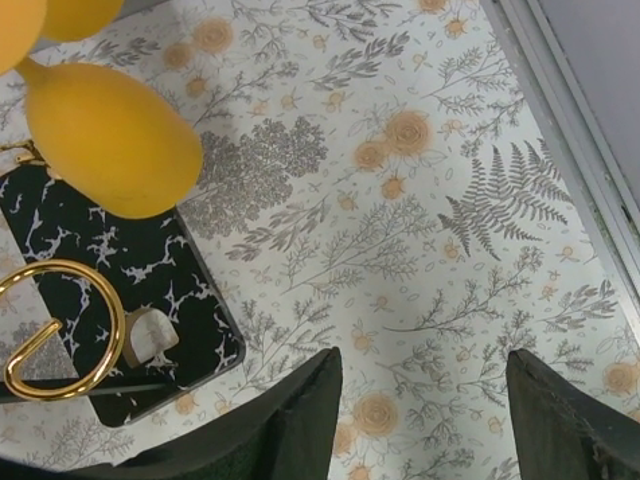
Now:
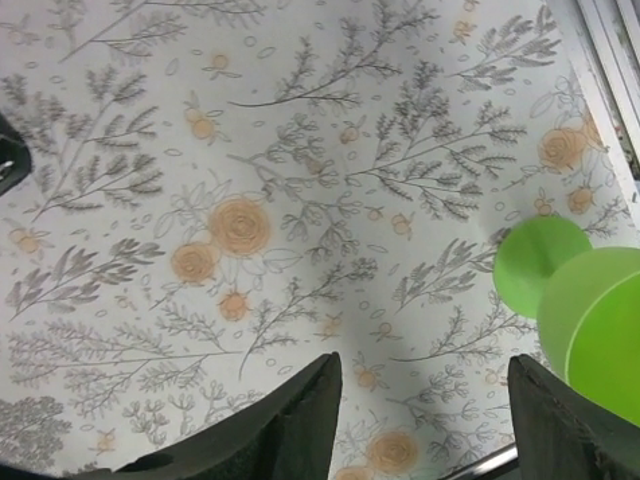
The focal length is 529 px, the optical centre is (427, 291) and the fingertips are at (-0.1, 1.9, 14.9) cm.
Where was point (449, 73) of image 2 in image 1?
[537, 319]
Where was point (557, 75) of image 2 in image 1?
[616, 325]
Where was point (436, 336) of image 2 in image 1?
out of view
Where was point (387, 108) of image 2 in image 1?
[492, 339]
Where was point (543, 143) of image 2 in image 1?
[606, 372]
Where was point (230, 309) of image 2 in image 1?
[356, 479]
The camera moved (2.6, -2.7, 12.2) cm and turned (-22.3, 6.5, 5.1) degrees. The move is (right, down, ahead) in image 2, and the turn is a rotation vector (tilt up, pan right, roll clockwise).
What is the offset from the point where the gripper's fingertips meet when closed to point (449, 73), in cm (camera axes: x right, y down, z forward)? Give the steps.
Match in image 1: (537, 319)
Lens distortion: small
Corrected for the turn = (537, 319) rotated by (22.3, -6.5, -5.1) degrees = (472, 100)
Disparity in y = 100 − 73 = 27 px
Pixels from centre = 100 − 291 = -191 px
Depth = (focal length × move down − pixels from centre × move ahead) / disparity = (529 × (-2.7) − (-191) × 12.2) / 27 = (-1428.3 − (-2330.2)) / 27 = 901.9 / 27 = 33.4 cm
Right of the camera = (x − centre x) × depth / focal length = (449 − 427) × 33.4 / 529 = 1.4 cm
Down from the camera = (y − centre y) × depth / focal length = (73 − 291) × 33.4 / 529 = -13.8 cm
Offset = (right, down, depth) − fingertips = (1.4, -13.8, 33.4) − (-0.1, 1.9, 14.9) = (1.5, -15.7, 18.5) cm
Is that point where the fingertips would close? no
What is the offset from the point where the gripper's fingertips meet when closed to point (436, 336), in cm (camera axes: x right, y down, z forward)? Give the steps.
Match in image 1: out of view, so can't triangulate
Estimated depth ≈ 38.6 cm
Right of the camera = (x − centre x) × depth / focal length = (436 − 427) × 38.6 / 529 = 0.7 cm
Down from the camera = (y − centre y) × depth / focal length = (336 − 291) × 38.6 / 529 = 3.3 cm
Offset = (right, down, depth) − fingertips = (0.7, 3.3, 38.6) − (-0.1, 1.9, 14.9) = (0.8, 1.4, 23.7) cm
Is that point where the fingertips would close? no
